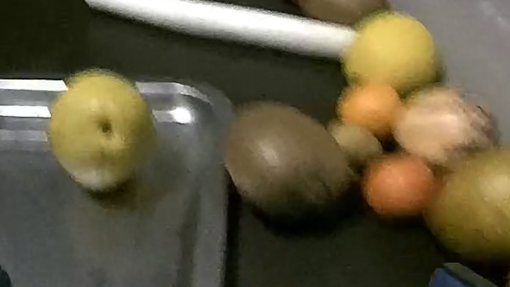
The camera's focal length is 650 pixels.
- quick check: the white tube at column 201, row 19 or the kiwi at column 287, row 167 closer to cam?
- The kiwi.
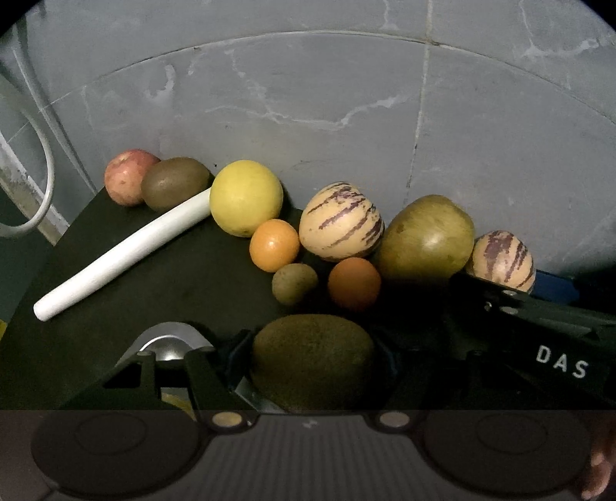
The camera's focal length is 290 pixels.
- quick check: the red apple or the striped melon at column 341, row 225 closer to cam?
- The striped melon.
